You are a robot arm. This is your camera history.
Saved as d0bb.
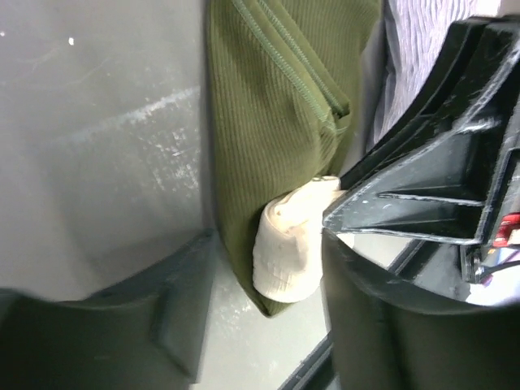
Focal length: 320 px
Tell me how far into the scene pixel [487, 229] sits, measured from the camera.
I'd estimate 15.4 cm.
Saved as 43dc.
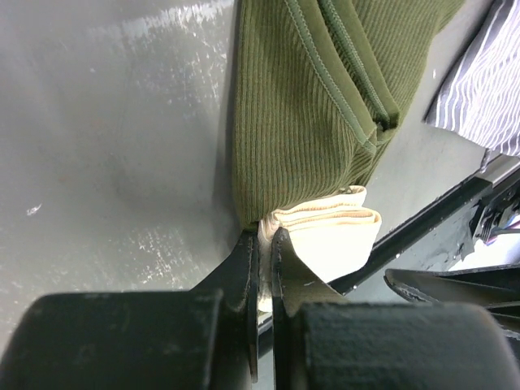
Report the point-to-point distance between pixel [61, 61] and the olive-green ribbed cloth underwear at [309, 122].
Around 8.2 cm, point to point.
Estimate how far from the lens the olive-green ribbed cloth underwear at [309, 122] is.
12.3 cm.
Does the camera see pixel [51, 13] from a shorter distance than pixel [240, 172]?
yes
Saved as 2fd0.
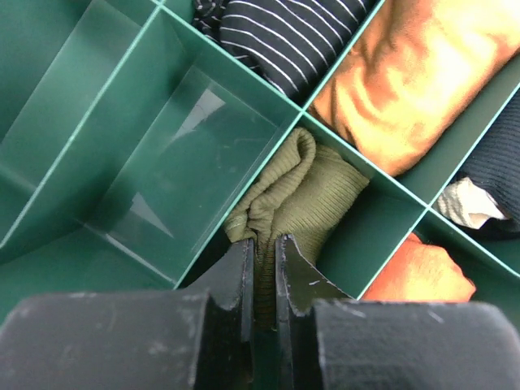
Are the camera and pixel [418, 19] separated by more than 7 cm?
yes
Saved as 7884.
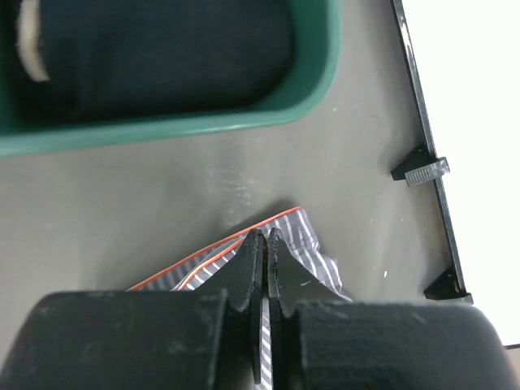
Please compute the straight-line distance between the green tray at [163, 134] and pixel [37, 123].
I'd say 5.0 cm.
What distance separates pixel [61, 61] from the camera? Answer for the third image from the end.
The camera is 8.3 cm from pixel [61, 61].
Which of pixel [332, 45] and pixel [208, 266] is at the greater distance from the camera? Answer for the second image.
Pixel [208, 266] is more distant.
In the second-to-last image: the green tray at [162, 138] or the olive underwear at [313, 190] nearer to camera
The olive underwear, I think.
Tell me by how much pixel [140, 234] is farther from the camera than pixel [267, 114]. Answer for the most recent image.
7.3 cm, approximately.
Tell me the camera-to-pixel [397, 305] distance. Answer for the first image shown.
I'd estimate 6.3 cm.
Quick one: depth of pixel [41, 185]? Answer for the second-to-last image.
Estimated at 10.9 cm.
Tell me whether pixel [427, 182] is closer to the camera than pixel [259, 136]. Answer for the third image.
yes
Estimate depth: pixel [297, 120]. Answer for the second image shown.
It's roughly 12.3 cm from the lens.
